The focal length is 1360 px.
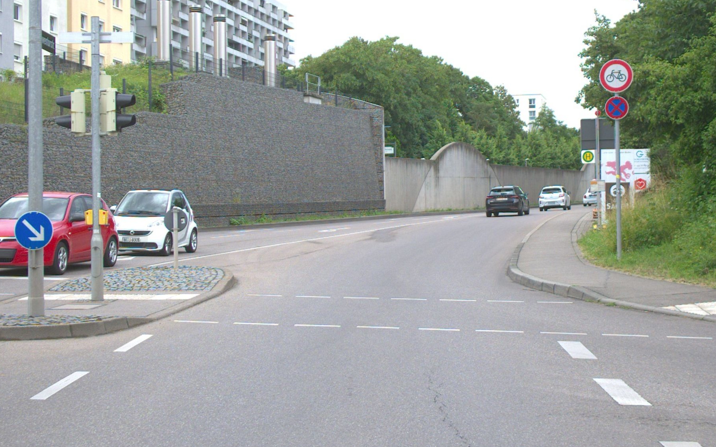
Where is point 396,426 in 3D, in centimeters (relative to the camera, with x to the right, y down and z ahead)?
(25, 133, 896)

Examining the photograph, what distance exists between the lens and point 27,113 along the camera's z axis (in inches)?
1718

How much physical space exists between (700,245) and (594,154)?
18.2m

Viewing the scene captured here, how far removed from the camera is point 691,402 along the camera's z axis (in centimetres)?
1040

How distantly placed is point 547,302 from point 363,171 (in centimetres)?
5298

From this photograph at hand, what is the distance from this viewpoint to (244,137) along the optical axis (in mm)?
57402

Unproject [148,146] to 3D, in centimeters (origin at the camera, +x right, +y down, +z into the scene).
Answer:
(-750, -272, 4843)

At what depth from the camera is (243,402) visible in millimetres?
9777

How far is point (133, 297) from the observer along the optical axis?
18.1 m

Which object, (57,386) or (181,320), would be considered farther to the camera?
(181,320)

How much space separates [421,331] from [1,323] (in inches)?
178

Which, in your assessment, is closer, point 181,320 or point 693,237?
point 181,320

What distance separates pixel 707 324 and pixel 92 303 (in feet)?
25.2

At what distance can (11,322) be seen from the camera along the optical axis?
13.6 meters

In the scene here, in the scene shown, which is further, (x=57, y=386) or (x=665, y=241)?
(x=665, y=241)

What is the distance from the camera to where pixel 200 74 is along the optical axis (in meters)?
55.6

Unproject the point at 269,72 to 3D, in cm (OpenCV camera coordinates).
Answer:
(-481, -813, 7324)

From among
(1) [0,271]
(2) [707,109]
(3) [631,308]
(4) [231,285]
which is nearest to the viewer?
(3) [631,308]

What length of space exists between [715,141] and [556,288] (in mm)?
6779

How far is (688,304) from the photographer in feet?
60.1

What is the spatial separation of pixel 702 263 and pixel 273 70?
52.7m

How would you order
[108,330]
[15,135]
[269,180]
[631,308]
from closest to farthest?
[108,330]
[631,308]
[15,135]
[269,180]

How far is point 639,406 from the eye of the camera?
33.0 ft
